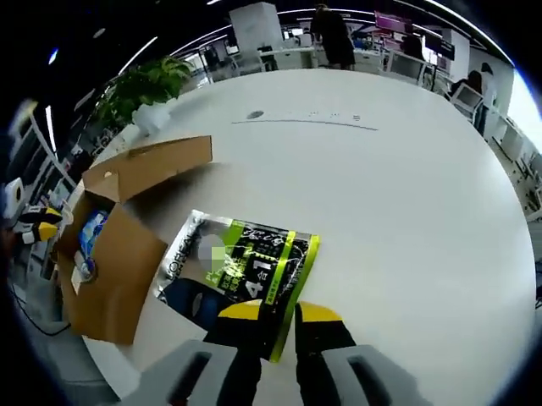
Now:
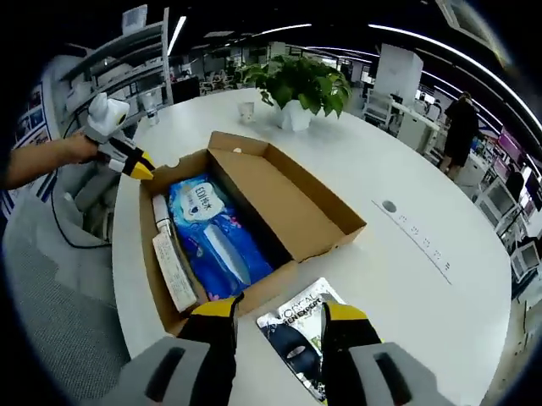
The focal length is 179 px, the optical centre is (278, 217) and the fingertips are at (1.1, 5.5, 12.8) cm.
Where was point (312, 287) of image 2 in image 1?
[186, 227]
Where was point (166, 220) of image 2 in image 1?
[83, 264]
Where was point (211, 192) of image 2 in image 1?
[102, 220]
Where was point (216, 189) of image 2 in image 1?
[105, 215]
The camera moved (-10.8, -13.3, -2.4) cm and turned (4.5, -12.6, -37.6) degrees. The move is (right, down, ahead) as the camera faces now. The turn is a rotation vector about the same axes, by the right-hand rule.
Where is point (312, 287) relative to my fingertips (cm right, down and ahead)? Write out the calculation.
Match in image 1: (186, 227)
Lens distortion: too large to triangulate
Depth by eye ≈ 24.7 cm
Right of the camera ≈ 5.0 cm
Down from the camera ≈ 10.3 cm
Offset = (right, down, depth) − fingertips = (5.0, 10.3, 24.7) − (1.1, 5.5, 12.8) = (3.9, 4.8, 11.9) cm
Would the fingertips close on that exact spot? no
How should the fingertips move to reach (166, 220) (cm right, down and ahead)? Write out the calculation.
Match in image 1: (83, 264)
Lens distortion: too large to triangulate
Depth by eye ≈ 27.6 cm
Right of the camera ≈ -20.0 cm
Down from the camera ≈ 0.5 cm
Offset = (right, down, depth) − fingertips = (-20.0, 0.5, 27.6) − (1.1, 5.5, 12.8) = (-21.1, -5.0, 14.8) cm
Would the fingertips close on that exact spot? no
